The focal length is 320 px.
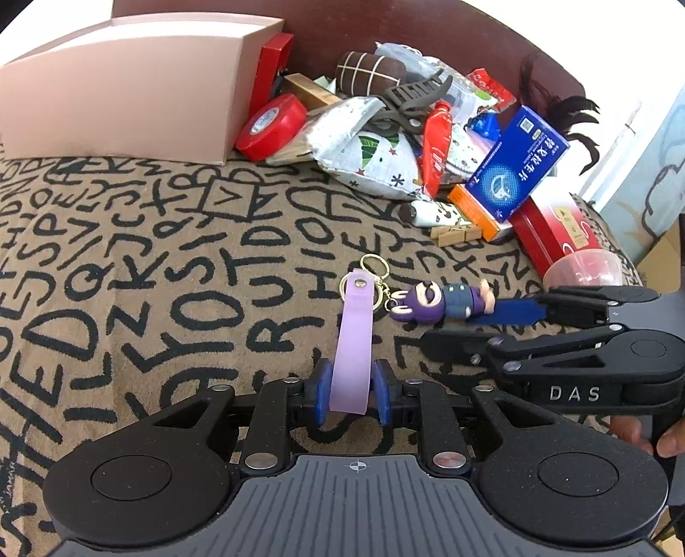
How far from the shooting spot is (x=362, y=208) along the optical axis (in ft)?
0.90

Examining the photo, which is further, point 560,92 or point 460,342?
point 560,92

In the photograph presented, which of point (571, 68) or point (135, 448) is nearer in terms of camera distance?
point (135, 448)

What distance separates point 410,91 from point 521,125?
11.5cm

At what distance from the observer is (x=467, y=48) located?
1.268 feet

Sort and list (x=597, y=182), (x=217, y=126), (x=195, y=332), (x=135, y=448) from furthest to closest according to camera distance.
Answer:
(x=597, y=182) > (x=217, y=126) > (x=195, y=332) > (x=135, y=448)

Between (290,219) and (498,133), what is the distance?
388 mm

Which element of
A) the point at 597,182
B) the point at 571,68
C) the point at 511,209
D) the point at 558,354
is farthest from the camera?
the point at 597,182

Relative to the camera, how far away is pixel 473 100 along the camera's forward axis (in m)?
0.30

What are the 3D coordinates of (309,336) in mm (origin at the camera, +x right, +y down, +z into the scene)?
(-26, 26, 180)

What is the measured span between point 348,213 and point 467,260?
0.12m

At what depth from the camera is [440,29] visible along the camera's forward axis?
36.3 cm

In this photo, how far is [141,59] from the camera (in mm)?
158

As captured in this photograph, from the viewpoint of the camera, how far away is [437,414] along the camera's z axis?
0.262 feet

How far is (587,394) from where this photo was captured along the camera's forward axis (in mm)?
92

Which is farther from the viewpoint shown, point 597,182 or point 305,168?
point 597,182

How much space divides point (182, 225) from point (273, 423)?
0.18m

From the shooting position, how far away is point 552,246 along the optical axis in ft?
0.90

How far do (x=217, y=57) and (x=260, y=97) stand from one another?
120mm

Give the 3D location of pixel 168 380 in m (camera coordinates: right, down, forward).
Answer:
(-0.092, 0.044, 0.134)

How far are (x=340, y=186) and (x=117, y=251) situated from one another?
198mm

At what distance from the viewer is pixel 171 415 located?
0.241ft

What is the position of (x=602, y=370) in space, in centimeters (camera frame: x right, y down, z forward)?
(9.0, 2.9, 8.8)
